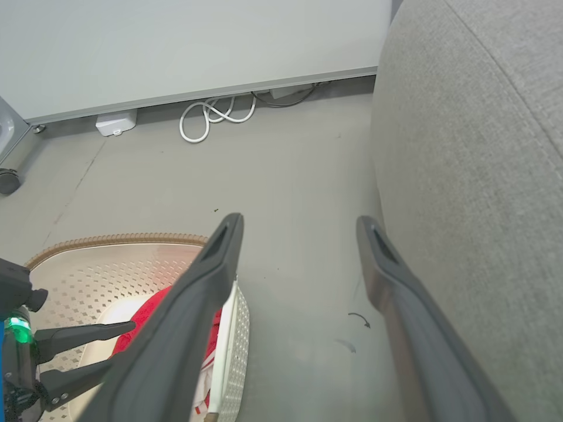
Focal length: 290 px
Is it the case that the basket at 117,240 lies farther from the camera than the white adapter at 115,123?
No
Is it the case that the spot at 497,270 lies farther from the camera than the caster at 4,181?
No
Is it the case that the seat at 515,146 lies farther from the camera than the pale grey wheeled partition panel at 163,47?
No
